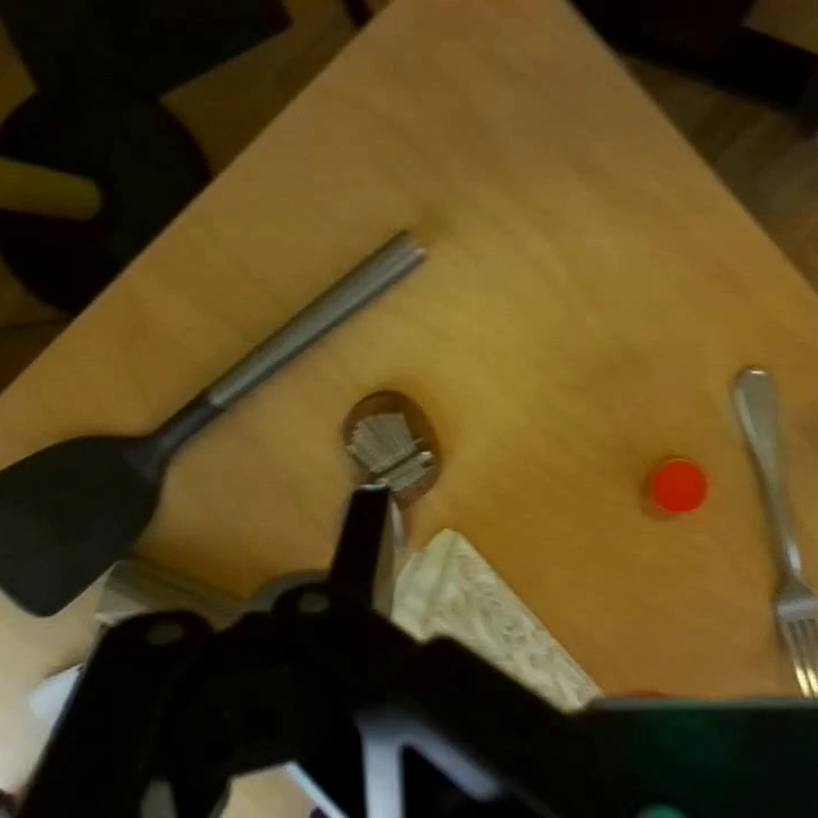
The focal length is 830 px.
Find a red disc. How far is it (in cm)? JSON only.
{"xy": [678, 485], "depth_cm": 49.5}
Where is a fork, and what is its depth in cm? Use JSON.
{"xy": [776, 524], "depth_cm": 49.2}
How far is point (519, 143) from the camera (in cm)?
48.7
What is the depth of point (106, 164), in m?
1.273
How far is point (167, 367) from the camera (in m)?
0.533
